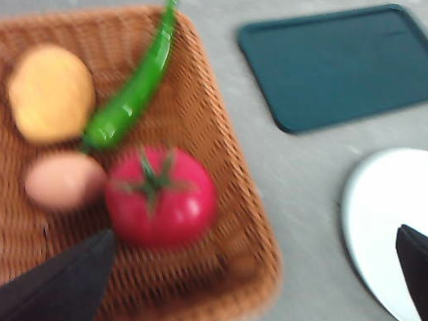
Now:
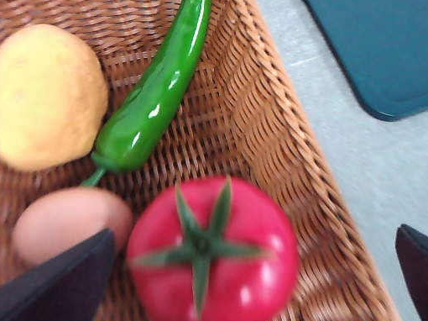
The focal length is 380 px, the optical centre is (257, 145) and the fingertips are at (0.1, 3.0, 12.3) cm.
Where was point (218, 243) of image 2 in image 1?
[165, 184]
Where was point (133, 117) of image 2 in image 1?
[113, 113]
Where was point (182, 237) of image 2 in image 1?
[143, 180]
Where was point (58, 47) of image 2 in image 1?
[66, 62]
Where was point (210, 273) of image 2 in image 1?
[159, 201]
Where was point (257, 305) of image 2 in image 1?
[186, 223]
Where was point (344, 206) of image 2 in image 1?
[248, 173]
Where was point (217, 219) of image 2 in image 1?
[166, 170]
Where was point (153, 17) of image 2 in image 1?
[132, 51]
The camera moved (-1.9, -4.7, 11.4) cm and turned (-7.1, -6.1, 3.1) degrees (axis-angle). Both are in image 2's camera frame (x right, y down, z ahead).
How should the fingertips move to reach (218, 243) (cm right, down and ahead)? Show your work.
Match in image 1: (165, 184)
Lens distortion: small
Corrected for the turn = (165, 184) rotated by (7.1, 6.1, -3.1) degrees = (208, 140)
Shift in y = 140 - 243 = -103 px
Pixels from centre = 140 - 145 = -5 px
Depth = (focal length * move down - pixels from centre * move ahead) / shift = (380 * (-4.7) - (-5) * 11.4) / (-103) = (-1786 - (-57)) / (-103) = -1729 / (-103) = 16.8 cm
Right of the camera = (x - centre x) * depth / focal length = (218 - 257) * 16.8 / 380 = -1.7 cm
Down from the camera = (y - centre y) * depth / focal length = (243 - 145) * 16.8 / 380 = 4.3 cm
Offset = (right, down, depth) - fingertips = (-1.7, 4.3, 16.8) - (0.1, 3.0, 12.3) = (-1.8, 1.3, 4.5) cm
Between the fingers? no
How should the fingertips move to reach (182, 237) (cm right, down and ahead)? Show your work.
Match in image 1: (143, 180)
Lens distortion: small
Corrected for the turn = (143, 180) rotated by (7.1, 6.1, -3.1) degrees = (187, 137)
Shift in y = 137 - 237 = -100 px
Pixels from centre = 137 - 145 = -8 px
Depth = (focal length * move down - pixels from centre * move ahead) / shift = (380 * (-4.7) - (-8) * 11.4) / (-100) = (-1786 - (-91.2)) / (-100) = -1694.8 / (-100) = 16.9 cm
Right of the camera = (x - centre x) * depth / focal length = (182 - 257) * 16.9 / 380 = -3.3 cm
Down from the camera = (y - centre y) * depth / focal length = (237 - 145) * 16.9 / 380 = 4.1 cm
Offset = (right, down, depth) - fingertips = (-3.3, 4.1, 16.9) - (0.1, 3.0, 12.3) = (-3.4, 1.1, 4.6) cm
Between the fingers? no
